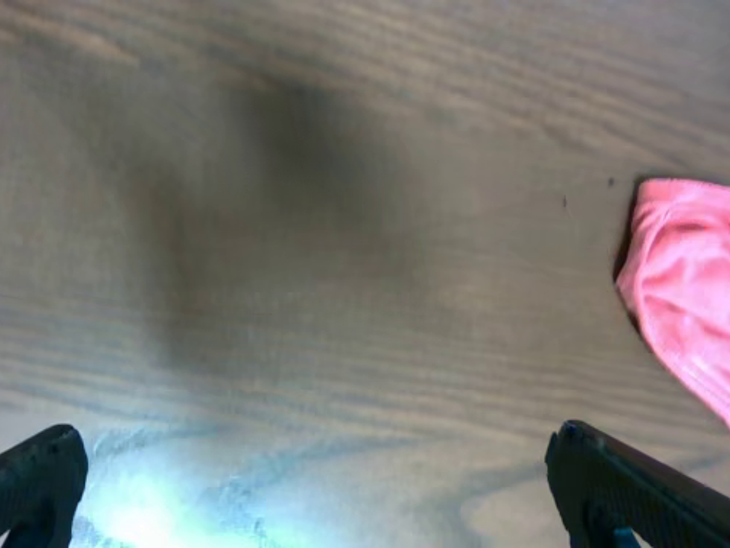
Question: By how much, and which way, is the cloth at column 712, row 271 off to the side of the gripper? [millimetres]
Answer: right 245

Question: If we only count the gripper's forward direction, how far is the cloth at column 712, row 271 from the fingertips? [millimetres] Leave out the unit.
Answer: 204

